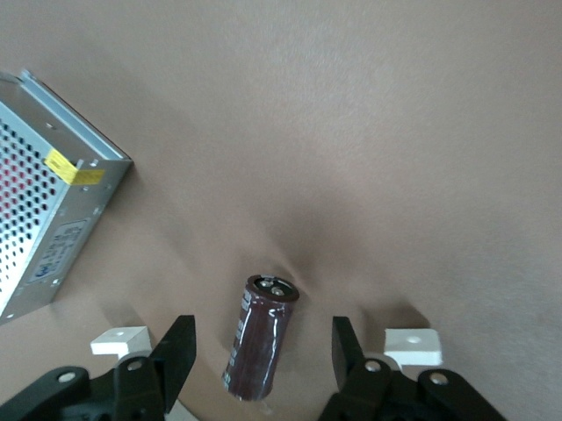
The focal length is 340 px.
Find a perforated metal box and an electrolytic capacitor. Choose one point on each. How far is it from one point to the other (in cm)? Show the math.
Perforated metal box: pixel (45, 201), depth ≈ 18.0 cm
Electrolytic capacitor: pixel (259, 337), depth ≈ 16.6 cm
Gap in the image plane ≈ 13.4 cm
Depth gap = 18.0 − 16.6 = 1.4 cm
Total distance = √(gap in the image plane² + depth gap²) = √(13.4² + 1.4²) = 13.5 cm
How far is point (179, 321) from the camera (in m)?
0.149
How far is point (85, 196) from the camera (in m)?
0.191
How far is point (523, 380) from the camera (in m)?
0.168
